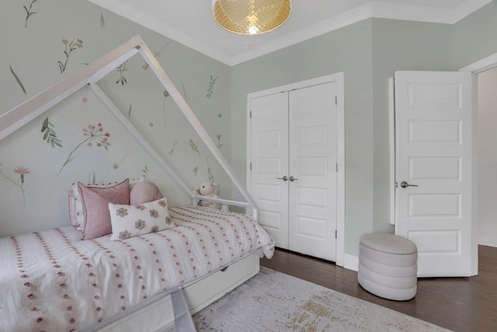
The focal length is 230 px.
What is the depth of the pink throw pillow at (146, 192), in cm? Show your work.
Opposite edges: (129, 203), (162, 195)
Actual span ≈ 28.7 cm
Span in the image = √((162 − 129)² + (203 − 195)²) = 34 px
Distance = focal length × actual span ÷ span in the image = 230 × 28.7 ÷ 34 = 194.1 cm
